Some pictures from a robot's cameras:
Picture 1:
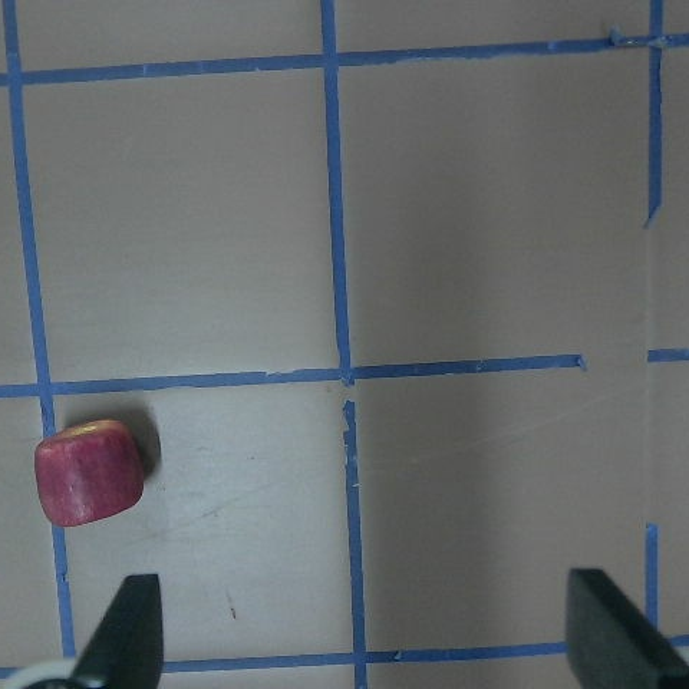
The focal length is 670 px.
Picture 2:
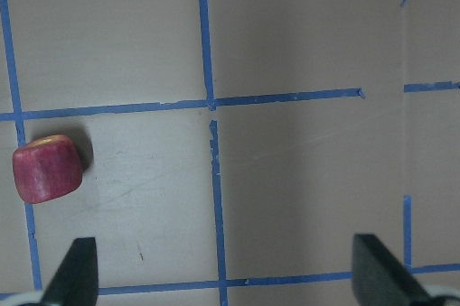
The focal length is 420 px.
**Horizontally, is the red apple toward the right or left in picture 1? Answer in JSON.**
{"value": "left"}

